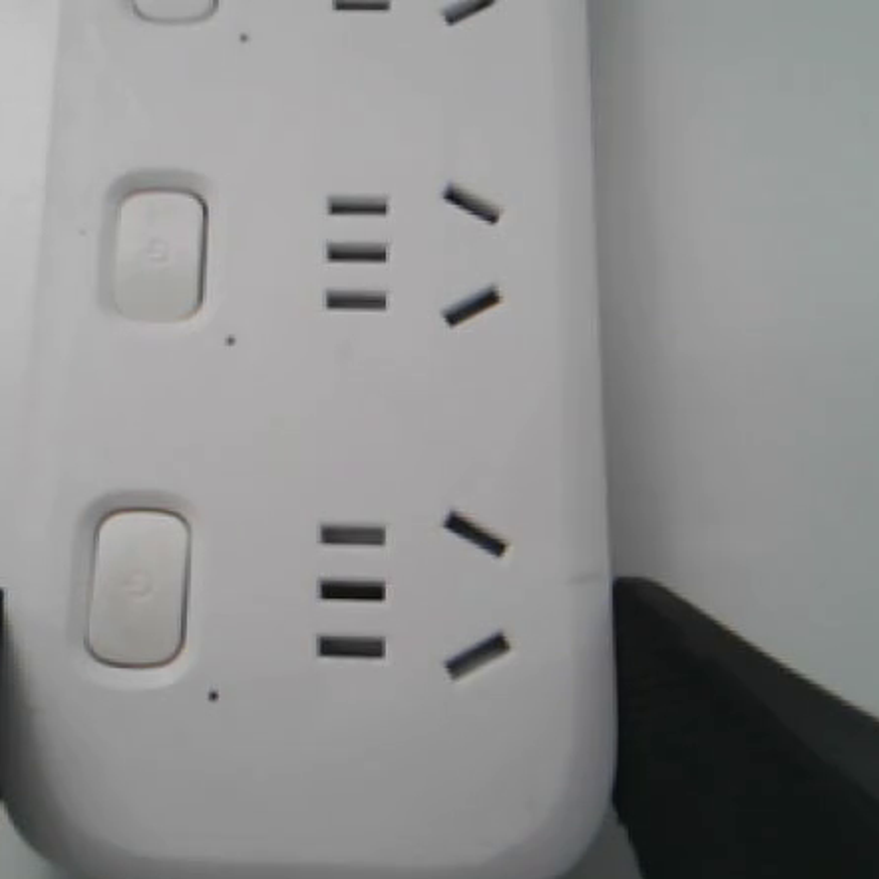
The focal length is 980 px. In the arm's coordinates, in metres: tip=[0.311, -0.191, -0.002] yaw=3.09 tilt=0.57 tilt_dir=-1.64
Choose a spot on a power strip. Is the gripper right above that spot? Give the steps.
Power strip: pixel (307, 667)
Where the gripper would land: (310, 694)
Gap right in the image ≈ 0.000 m
Gap up in the image ≈ 0.004 m
Image right, in the arm's axes = (cos(yaw), sin(yaw)) = (cos(3.09), sin(3.09)) = (-0.999, 0.052)
Image up, in the arm's axes = (-sin(yaw), cos(yaw)) = (-0.052, -0.999)
Move = gap right · image right + gap up · image up = 0.000 · (-0.999, 0.052) + 0.004 · (-0.052, -0.999) = (0.000, -0.004) m
Goal = tip + move = (0.311, -0.191) + (0.000, -0.004) = (0.311, -0.195) m
Length of the move = √(0.000² + (-0.004)²) = 0.004 m
Lined up (within 0.02 m)? 0.004 < 0.02, so yes
